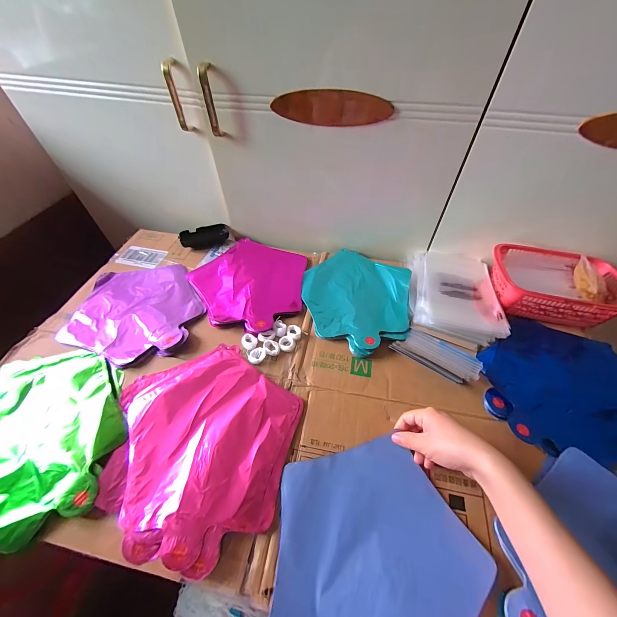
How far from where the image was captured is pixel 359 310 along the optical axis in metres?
0.524

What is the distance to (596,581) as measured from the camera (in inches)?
8.72

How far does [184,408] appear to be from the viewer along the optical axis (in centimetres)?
41.5

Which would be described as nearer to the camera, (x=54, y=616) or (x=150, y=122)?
(x=54, y=616)

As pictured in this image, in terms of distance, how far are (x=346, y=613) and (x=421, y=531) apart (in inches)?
4.49

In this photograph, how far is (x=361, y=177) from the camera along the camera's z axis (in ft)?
2.198

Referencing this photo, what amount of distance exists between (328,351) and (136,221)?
93.2 cm

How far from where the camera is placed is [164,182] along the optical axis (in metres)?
1.047

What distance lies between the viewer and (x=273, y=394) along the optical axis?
1.384ft

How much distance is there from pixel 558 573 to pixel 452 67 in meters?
1.276

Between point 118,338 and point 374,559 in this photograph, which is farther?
point 118,338

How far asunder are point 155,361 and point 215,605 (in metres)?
0.375

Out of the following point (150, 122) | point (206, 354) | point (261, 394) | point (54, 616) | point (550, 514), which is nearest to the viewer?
point (550, 514)

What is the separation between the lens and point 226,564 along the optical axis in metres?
0.318

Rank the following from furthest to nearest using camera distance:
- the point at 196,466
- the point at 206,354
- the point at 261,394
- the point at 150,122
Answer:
the point at 150,122
the point at 206,354
the point at 261,394
the point at 196,466

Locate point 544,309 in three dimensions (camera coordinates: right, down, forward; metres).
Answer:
(0.417, 0.002, 0.495)

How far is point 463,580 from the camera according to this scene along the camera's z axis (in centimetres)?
29.7

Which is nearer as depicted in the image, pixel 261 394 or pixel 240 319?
pixel 261 394

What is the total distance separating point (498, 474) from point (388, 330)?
0.252 metres

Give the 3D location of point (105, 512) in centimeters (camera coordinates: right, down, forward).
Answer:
(-24.7, 24.8, 34.0)

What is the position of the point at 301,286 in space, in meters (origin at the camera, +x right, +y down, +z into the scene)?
(-0.014, -0.045, 0.574)

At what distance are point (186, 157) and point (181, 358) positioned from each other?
0.906 meters

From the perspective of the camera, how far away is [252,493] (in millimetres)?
348
